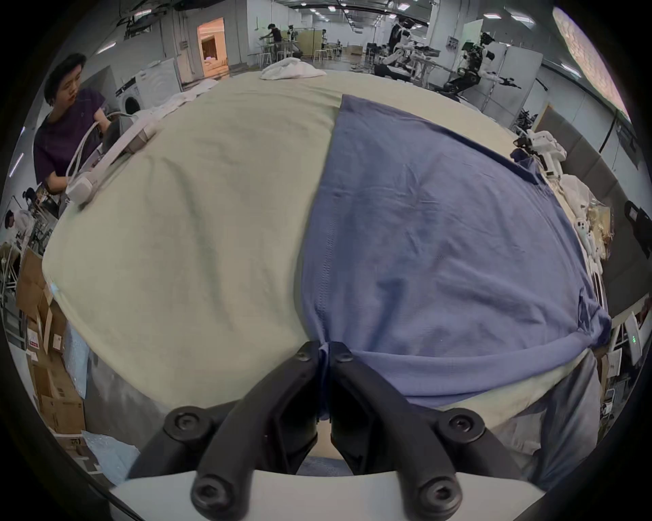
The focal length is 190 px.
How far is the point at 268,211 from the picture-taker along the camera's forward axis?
0.16 metres

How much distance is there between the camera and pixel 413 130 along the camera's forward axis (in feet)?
0.82

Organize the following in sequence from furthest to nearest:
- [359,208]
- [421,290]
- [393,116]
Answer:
1. [393,116]
2. [359,208]
3. [421,290]

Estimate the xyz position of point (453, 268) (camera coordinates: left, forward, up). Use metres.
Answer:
(-0.120, 0.157, -0.007)

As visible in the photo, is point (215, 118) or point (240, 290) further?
point (215, 118)

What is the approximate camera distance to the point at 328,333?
4.99 inches

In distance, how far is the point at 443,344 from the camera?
132 millimetres

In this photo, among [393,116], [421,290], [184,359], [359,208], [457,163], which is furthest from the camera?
[393,116]

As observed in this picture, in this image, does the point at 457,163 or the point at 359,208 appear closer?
the point at 359,208

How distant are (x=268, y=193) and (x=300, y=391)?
163mm

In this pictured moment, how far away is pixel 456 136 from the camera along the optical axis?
0.879ft

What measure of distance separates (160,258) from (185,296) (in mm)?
55

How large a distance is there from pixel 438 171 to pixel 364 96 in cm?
32.6

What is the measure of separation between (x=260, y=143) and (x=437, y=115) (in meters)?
0.46

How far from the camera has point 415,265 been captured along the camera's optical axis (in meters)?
0.15

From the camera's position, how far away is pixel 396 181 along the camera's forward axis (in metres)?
0.19

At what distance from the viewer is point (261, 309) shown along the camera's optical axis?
0.13 metres

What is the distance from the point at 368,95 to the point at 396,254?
467mm

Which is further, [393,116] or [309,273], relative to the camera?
[393,116]

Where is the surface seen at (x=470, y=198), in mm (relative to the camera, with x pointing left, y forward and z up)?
(-182, 192, 80)

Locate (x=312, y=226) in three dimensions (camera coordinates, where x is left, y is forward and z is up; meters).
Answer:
(0.012, 0.160, 0.029)

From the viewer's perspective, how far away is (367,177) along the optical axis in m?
0.19

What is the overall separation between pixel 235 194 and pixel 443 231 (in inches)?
8.23
